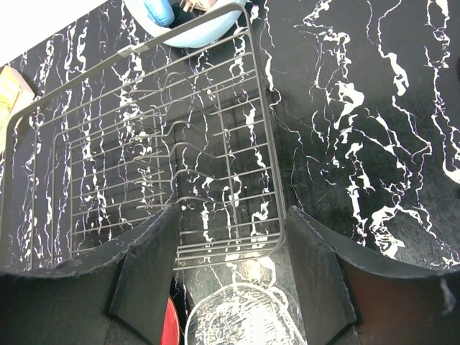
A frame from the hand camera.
How far do I need to slide sideways to line up with the red plate @ column 171, row 325?
(1) 0.077m to the right (2) 0.077m to the left
2
